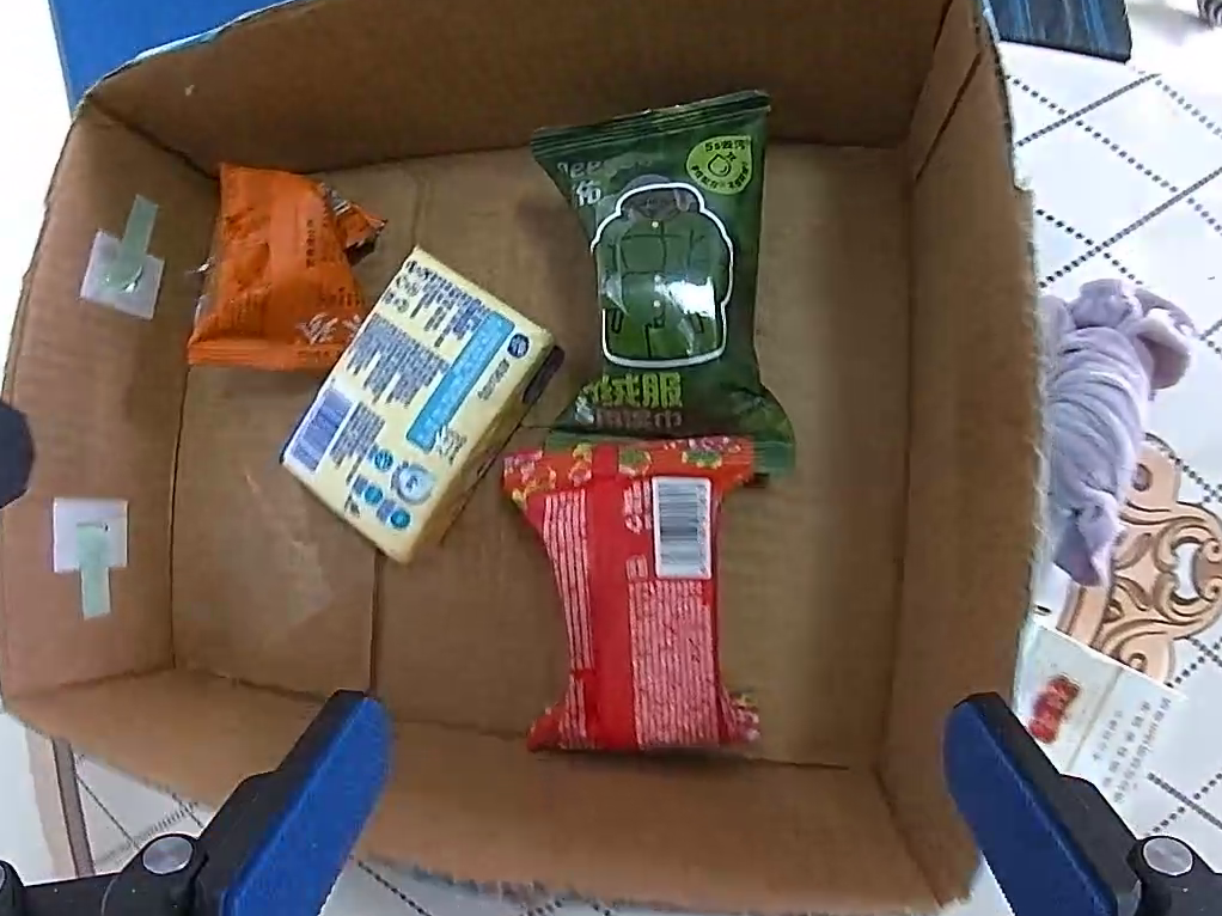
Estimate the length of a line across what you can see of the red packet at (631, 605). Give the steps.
Physical size ~ 10.4 cm
Opposite edges: (627, 442), (636, 752)
Apparent size = sqrt((636 - 627)**2 + (752 - 442)**2) = 310 px
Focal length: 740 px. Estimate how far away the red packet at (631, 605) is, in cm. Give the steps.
Distance from the camera = focal length * physical size / apparent size = 740 * 10.4 / 310 = 24.8 cm
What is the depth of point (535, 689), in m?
0.270
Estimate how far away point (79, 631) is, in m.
0.234
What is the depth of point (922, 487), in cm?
23.6
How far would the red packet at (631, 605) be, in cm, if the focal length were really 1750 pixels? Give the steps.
Distance from the camera = focal length * physical size / apparent size = 1750 * 10.4 / 310 = 58.7 cm
